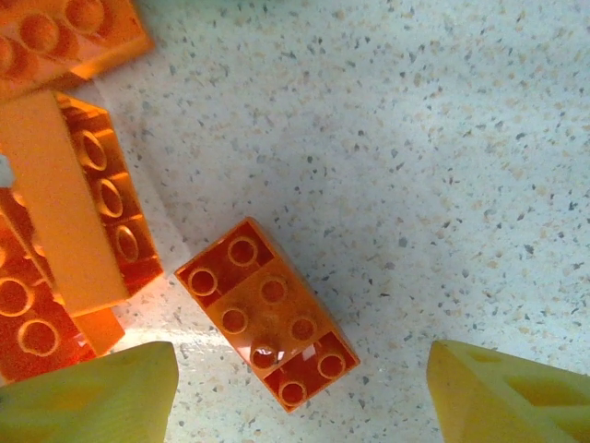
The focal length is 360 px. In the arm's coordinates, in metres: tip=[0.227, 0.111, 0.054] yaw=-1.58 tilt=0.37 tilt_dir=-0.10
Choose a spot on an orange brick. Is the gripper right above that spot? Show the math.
Orange brick: pixel (267, 314)
Going straight down, the gripper lands at: (298, 323)
Offset right in the image ≈ -0.010 m
Offset up in the image ≈ 0.003 m
Image right, in the arm's axes = (cos(yaw), sin(yaw)) = (cos(-1.58), sin(-1.58)) = (-0.009, -1.000)
Image up, in the arm's axes = (-sin(yaw), cos(yaw)) = (1.000, -0.009)
Move = offset right × image right + offset up × image up = -0.010 × (-0.009, -1.000) + 0.003 × (1.000, -0.009) = (0.003, 0.010) m
Goal = tip + move = (0.227, 0.111) + (0.003, 0.010) = (0.230, 0.121) m
Length of the move = √(0.003² + 0.010²) = 0.010 m
Lined up (within 0.02 m)? 0.010 < 0.02, so yes
